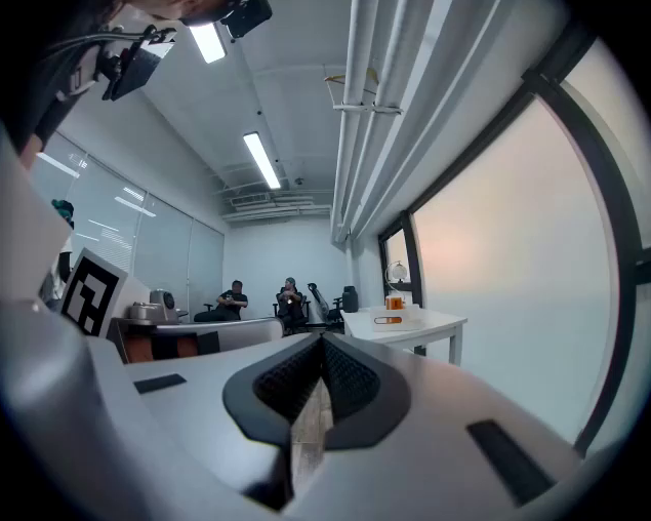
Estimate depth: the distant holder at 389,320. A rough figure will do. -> approximately 2 ft
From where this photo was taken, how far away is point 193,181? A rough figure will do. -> approximately 7 ft
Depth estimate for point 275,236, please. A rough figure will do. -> approximately 12 ft
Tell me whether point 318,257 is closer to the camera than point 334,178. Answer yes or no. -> no
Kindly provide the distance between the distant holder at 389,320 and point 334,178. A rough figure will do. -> approximately 10 ft
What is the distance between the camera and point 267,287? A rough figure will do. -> approximately 11 ft
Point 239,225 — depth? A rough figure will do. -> approximately 12 ft
